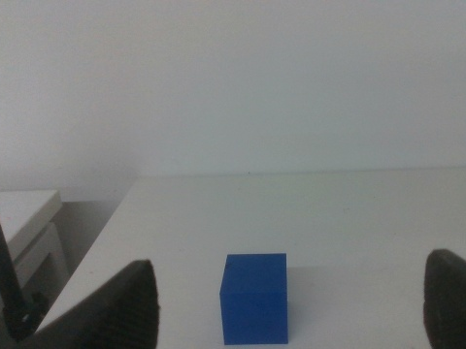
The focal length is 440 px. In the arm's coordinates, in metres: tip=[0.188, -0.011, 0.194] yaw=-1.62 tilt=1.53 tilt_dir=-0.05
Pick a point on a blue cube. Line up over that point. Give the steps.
Blue cube: at (256, 298)
Going straight down, the gripper lands: below the picture
Gap right in the picture ≈ -0.022 m
Gap up in the picture ≈ 0.161 m
Picture right, in the arm's axes = (cos(yaw), sin(yaw)) = (cos(-1.62), sin(-1.62)) = (-0.049, -0.999)
Picture up, in the arm's axes = (-sin(yaw), cos(yaw)) = (0.999, -0.049)
Move = gap right × picture right + gap up × picture up = -0.022 × (-0.049, -0.999) + 0.161 × (0.999, -0.049) = (0.162, 0.014) m
New position = tip + move = (0.188, -0.011) + (0.162, 0.014) = (0.350, 0.003) m
Distance to move = √(0.162² + 0.014²) = 0.163 m
Already lined up (within 0.02 m)? 0.163 ≥ 0.02, so no
